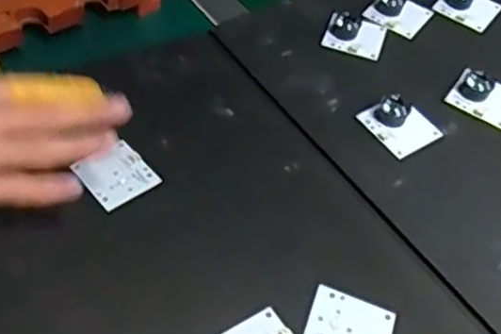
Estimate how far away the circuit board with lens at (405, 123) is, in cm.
49.6
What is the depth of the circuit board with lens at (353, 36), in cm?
56.4
